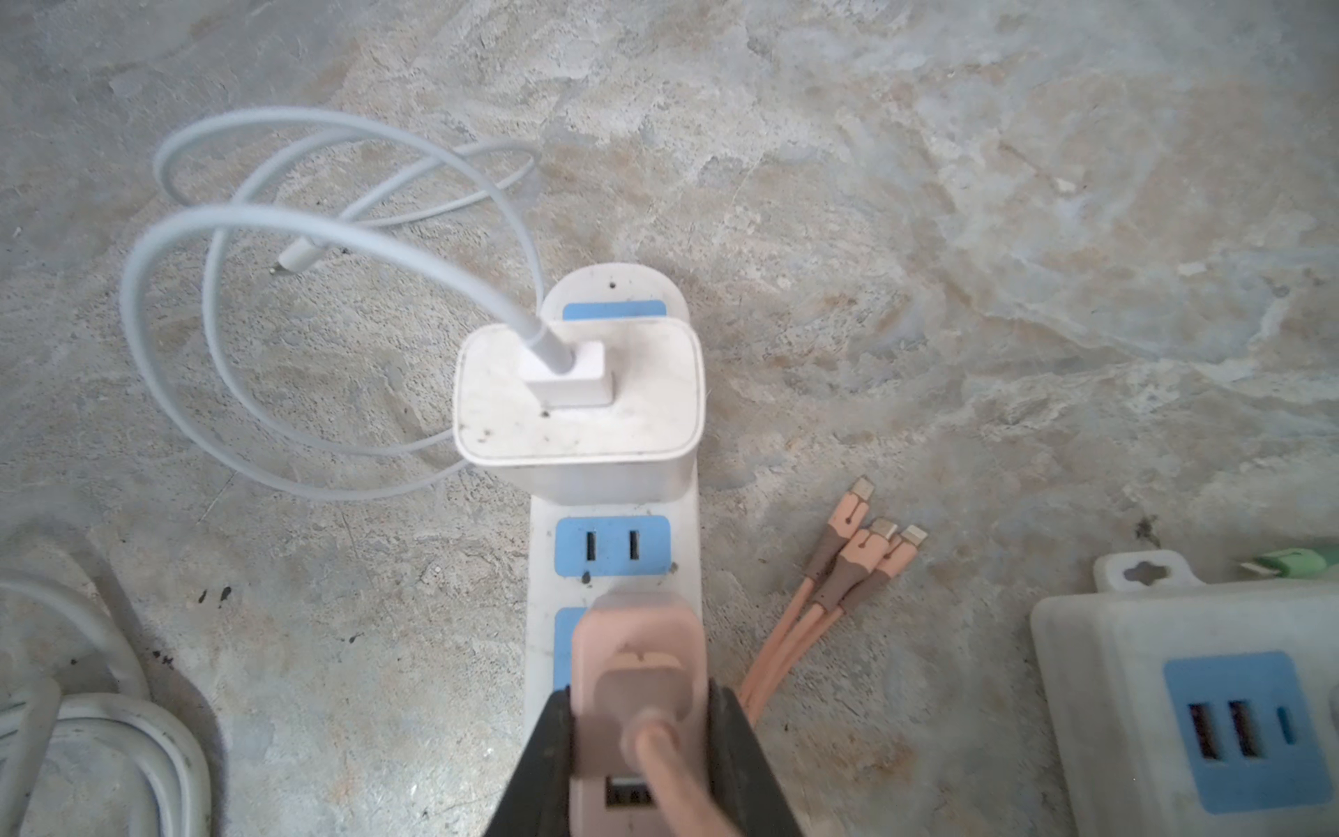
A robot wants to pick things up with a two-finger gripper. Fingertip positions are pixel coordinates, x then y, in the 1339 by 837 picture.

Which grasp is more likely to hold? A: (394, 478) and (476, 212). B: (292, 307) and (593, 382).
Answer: A

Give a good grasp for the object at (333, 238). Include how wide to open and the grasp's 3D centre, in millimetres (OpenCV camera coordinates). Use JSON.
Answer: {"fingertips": [[363, 206], [545, 494]], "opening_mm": 68, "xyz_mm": [-37, -19, 88]}

